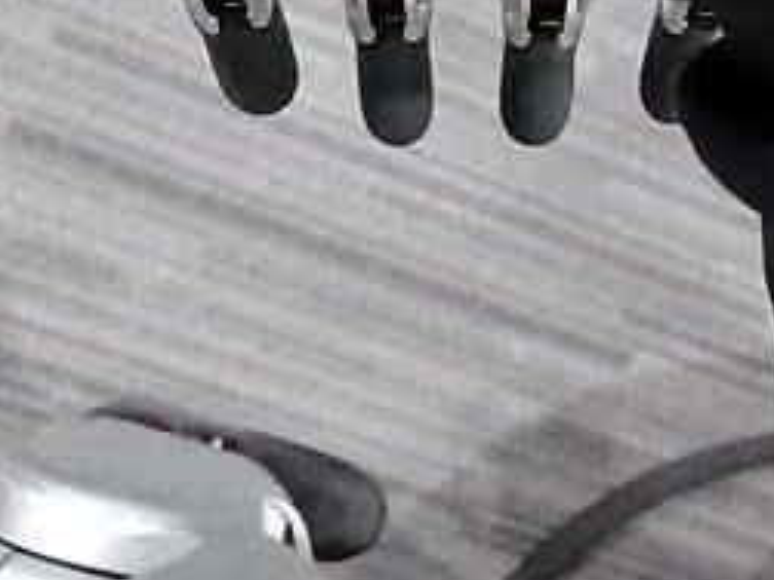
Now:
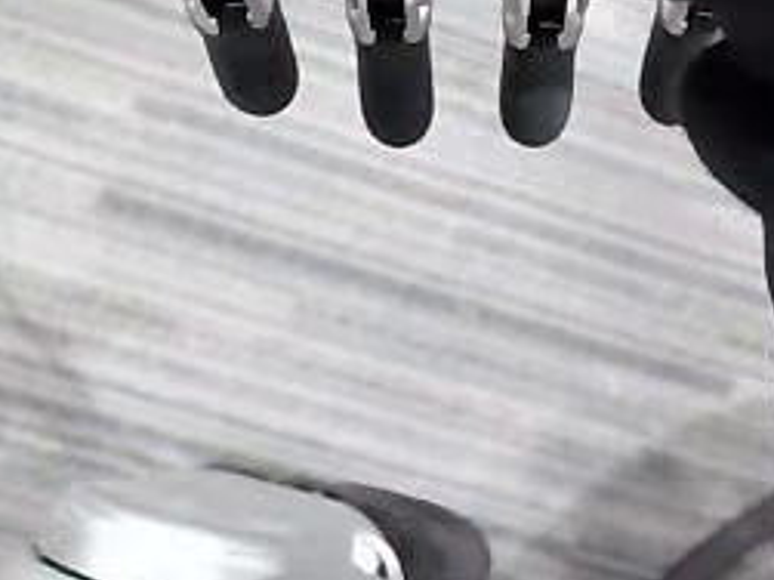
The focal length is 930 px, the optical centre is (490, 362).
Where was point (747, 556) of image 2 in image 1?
[634, 520]
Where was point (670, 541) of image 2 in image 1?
[561, 503]
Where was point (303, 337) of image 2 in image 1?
[212, 284]
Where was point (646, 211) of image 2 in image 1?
[559, 184]
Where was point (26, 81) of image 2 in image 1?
out of view
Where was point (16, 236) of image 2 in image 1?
out of view
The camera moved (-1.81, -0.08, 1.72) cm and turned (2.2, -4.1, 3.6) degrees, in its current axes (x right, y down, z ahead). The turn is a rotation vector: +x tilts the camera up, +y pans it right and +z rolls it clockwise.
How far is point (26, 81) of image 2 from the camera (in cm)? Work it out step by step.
In image 1: out of view, so can't triangulate
Depth ≈ 59.8 cm
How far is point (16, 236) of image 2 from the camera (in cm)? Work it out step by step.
In image 1: out of view, so can't triangulate
Depth ≈ 57.7 cm
